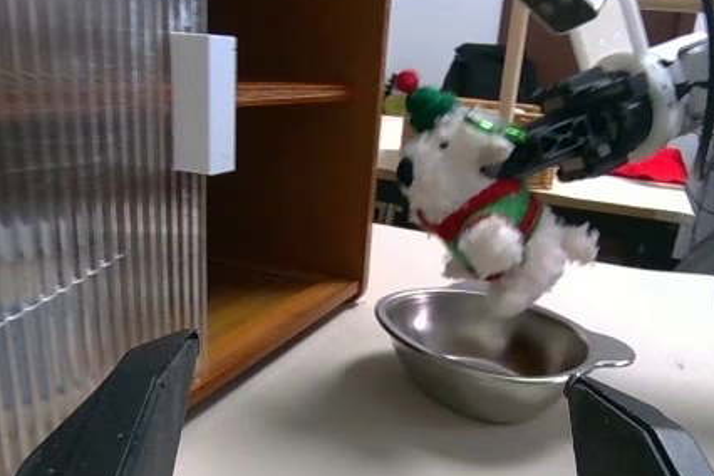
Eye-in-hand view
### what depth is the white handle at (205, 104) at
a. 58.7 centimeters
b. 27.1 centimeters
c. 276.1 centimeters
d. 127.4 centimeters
b. 27.1 centimeters

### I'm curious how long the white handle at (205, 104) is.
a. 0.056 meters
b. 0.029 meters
a. 0.056 meters

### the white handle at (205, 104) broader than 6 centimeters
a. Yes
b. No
b. No

